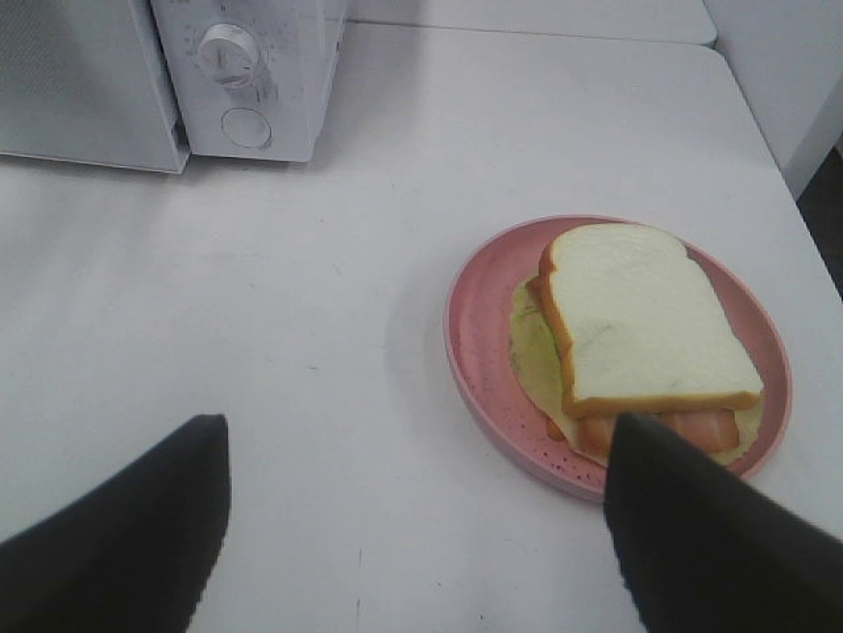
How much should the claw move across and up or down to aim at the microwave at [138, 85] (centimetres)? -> 19.0 centimeters to the left and 4.2 centimeters up
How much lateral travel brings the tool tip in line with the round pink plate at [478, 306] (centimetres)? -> 4.5 centimeters to the right
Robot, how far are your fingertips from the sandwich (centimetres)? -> 28.9 centimeters
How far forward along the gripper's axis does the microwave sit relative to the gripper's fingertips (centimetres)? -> 39.0 centimeters
